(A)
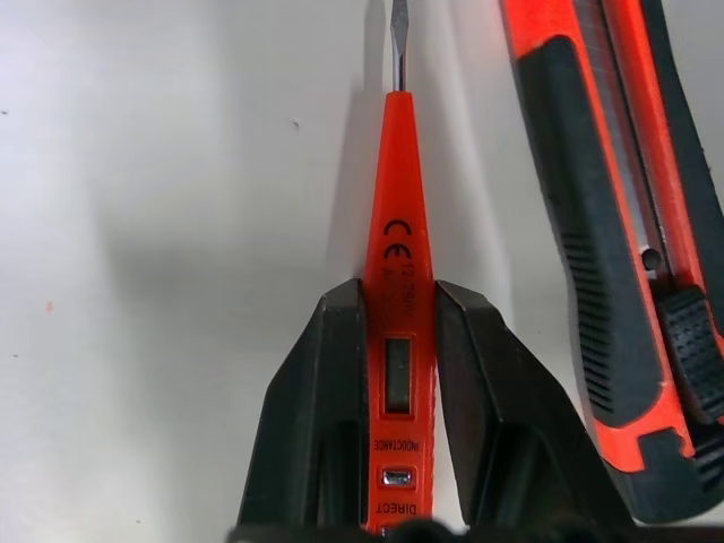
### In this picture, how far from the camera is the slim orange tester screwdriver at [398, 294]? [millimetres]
about 96 millimeters

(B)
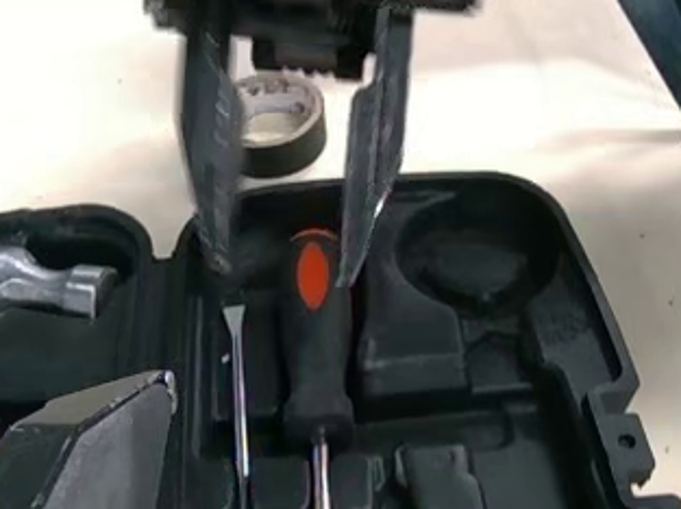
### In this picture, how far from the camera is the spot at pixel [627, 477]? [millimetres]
about 230 millimeters

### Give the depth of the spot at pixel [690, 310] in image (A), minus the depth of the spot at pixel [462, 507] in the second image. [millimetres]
-137 millimeters

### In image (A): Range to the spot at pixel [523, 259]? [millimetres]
about 100 millimeters

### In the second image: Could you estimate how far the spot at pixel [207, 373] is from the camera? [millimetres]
about 264 millimeters

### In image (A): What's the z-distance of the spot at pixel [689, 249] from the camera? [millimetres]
about 94 millimeters

